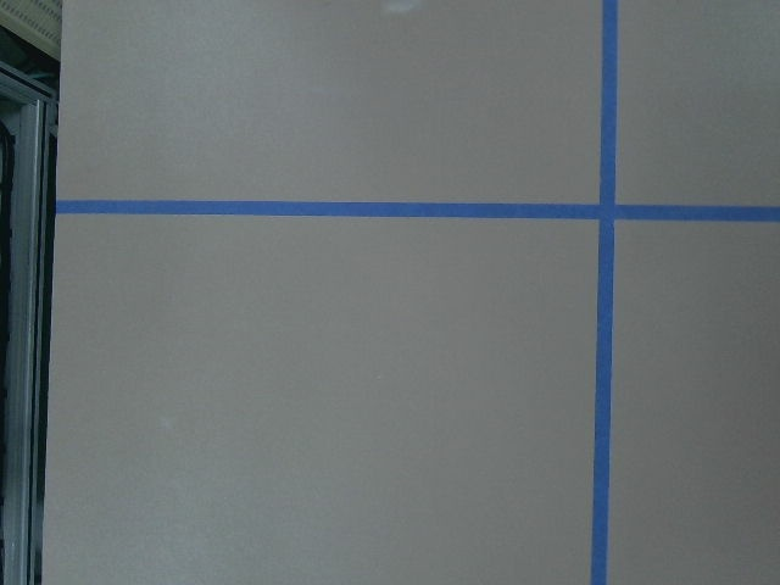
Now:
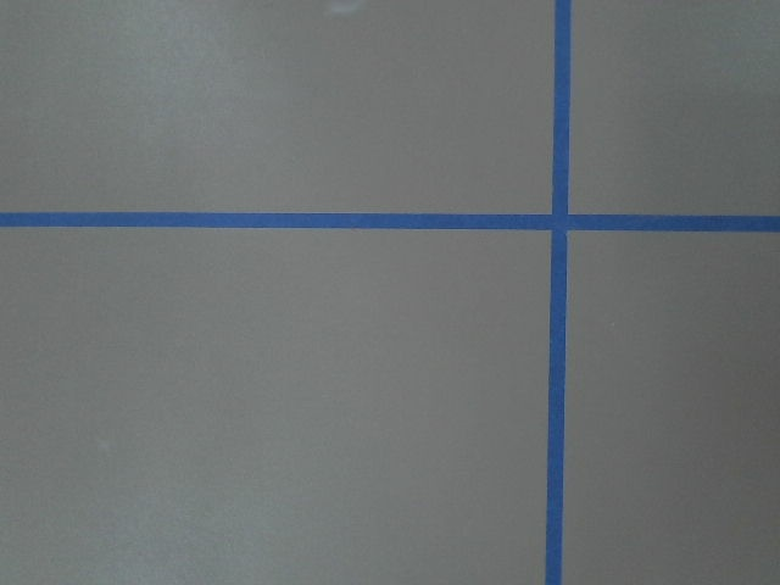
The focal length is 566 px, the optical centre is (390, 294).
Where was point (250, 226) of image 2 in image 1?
[310, 214]
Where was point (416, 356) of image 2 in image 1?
[468, 339]
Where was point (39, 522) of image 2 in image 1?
[101, 497]
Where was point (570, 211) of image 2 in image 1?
[617, 201]
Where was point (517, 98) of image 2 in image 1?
[566, 94]
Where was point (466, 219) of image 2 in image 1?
[517, 209]
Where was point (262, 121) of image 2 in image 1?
[322, 115]
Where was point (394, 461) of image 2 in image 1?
[446, 438]
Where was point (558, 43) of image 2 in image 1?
[606, 43]
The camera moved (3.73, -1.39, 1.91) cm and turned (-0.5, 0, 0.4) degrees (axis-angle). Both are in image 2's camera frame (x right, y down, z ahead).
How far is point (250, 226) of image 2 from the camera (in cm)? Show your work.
Match in image 1: (310, 214)
Lens distortion: small
Corrected for the turn = (310, 214) rotated by (0.5, 0, -0.4) degrees = (309, 210)
Parallax in x = 309 − 250 = 59 px
Pixels from centre = 309 − 390 = -81 px
Depth = (focal length × move right − pixels from centre × move ahead) ÷ parallax = (566 × 3.73 − (-81) × 1.91) ÷ 59 = (2111.18 − (-154.71)) ÷ 59 = 2265.89 ÷ 59 = 38.4 cm
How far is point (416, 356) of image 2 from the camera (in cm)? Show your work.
Match in image 1: (468, 339)
Lens distortion: small
Corrected for the turn = (468, 339) rotated by (0.5, 0, -0.4) degrees = (468, 333)
Parallax in x = 468 − 416 = 52 px
Pixels from centre = 468 − 390 = 78 px
Depth = (focal length × move right − pixels from centre × move ahead) ÷ parallax = (566 × 3.73 − 78 × 1.91) ÷ 52 = (2111.18 − 148.98) ÷ 52 = 1962.2 ÷ 52 = 37.7 cm
